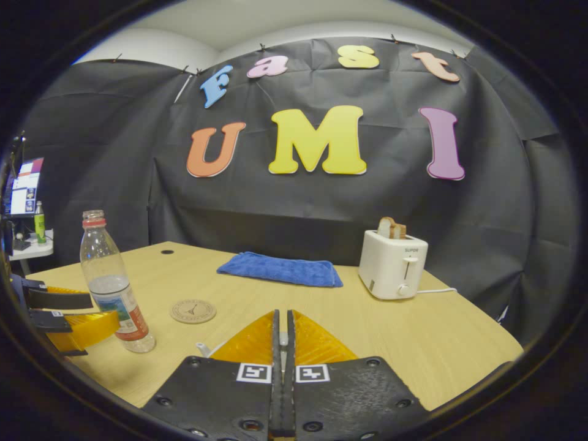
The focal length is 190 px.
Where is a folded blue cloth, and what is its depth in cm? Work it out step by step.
Location: (278, 269)
Edge pixels: (226, 262), (339, 276)
Apparent size = sqrt((339 - 226)**2 + (276 - 262)**2) = 114 px
True size ~ 36.0 cm
Depth = focal length * true size / apparent size = 190 * 36.0 / 114 = 60.0 cm
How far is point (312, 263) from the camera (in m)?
0.643
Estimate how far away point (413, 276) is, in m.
0.375
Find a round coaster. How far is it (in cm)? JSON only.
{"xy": [193, 312], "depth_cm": 31.6}
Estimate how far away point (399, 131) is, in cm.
51.1
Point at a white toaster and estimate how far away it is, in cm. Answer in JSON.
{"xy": [392, 264], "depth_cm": 38.8}
